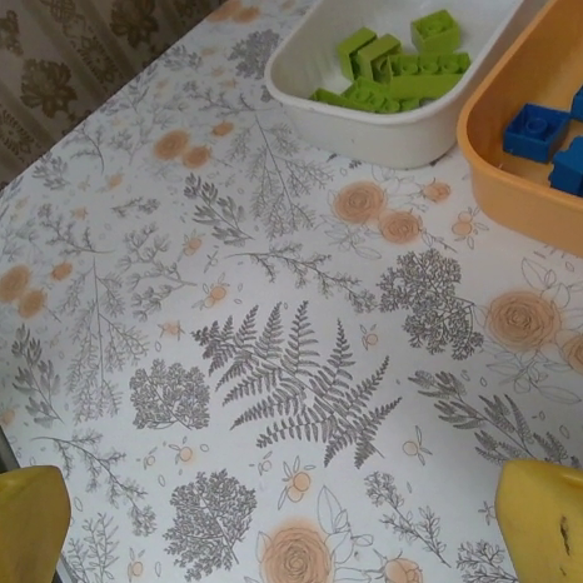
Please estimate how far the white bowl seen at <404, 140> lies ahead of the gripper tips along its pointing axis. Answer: roughly 0.284 m
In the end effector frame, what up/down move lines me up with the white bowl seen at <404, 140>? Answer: 0.029 m up
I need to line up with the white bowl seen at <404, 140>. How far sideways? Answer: 0.090 m to the right
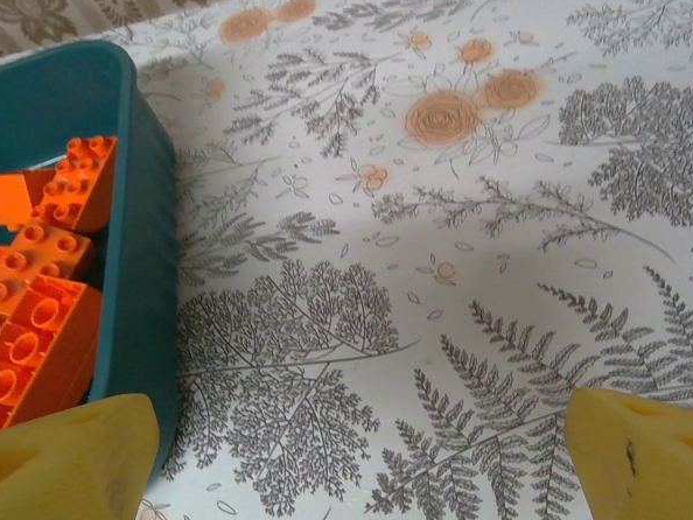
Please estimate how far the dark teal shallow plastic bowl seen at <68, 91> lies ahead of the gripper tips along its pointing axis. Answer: roughly 0.206 m
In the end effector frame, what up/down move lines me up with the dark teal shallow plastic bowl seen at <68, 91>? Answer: 0.039 m up
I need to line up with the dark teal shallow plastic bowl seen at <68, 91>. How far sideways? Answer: 0.167 m to the left
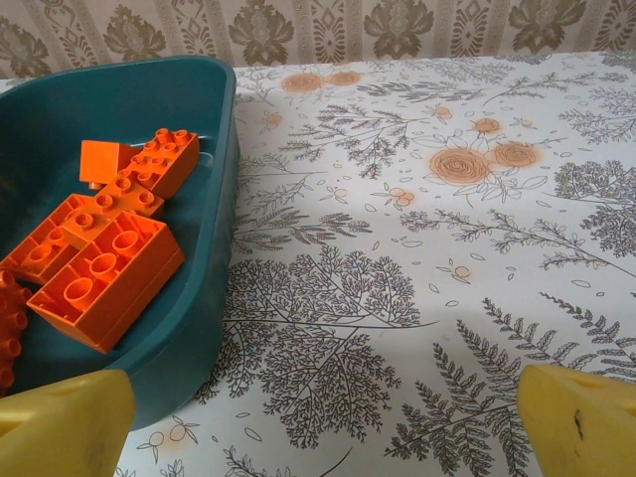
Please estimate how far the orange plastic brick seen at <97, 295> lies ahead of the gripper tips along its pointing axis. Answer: roughly 0.084 m
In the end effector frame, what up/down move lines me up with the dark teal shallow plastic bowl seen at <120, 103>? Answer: 0.041 m up
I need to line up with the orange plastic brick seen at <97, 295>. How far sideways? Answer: 0.106 m to the left
